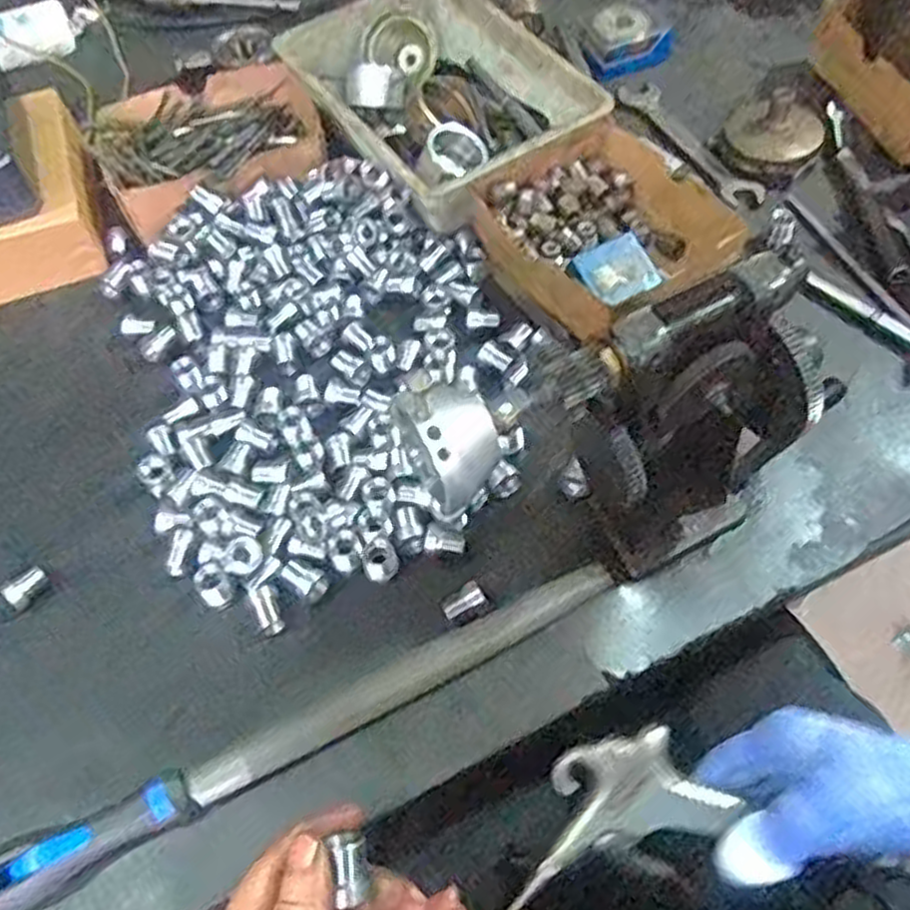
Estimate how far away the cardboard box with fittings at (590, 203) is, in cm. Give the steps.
Edge pixels: (512, 301), (708, 189)
Actual size ~ 16.4 cm
Size in pixels = sqrt((708 - 512)**2 + (301 - 189)**2) = 226 px
Focal length ~ 800 px
Depth = focal length * actual size / size in pixels = 800 * 16.4 / 226 = 58.1 cm
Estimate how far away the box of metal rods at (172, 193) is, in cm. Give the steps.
Edge pixels: (107, 190), (312, 99)
Actual size ~ 18.4 cm
Size in pixels = sqrt((312 - 107)**2 + (190 - 99)**2) = 224 px
Depth = focal length * actual size / size in pixels = 800 * 18.4 / 224 = 65.7 cm
